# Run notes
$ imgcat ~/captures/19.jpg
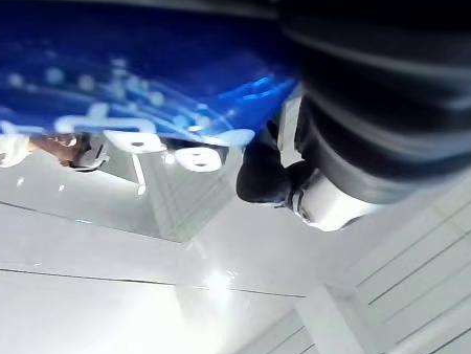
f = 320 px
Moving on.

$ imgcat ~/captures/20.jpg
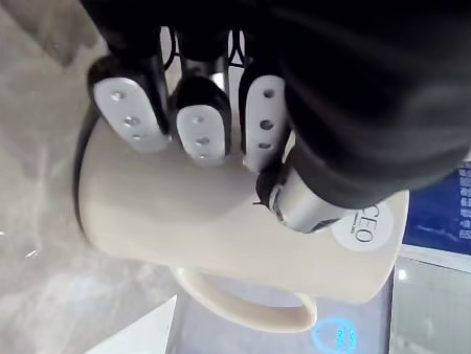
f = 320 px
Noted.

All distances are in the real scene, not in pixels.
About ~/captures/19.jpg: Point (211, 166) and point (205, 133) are 0.07 m apart.
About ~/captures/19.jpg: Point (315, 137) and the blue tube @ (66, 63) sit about 0.06 m from each other.
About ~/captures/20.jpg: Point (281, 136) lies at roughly 0.10 m from the camera.
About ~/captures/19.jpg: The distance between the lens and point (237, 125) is 0.08 m.
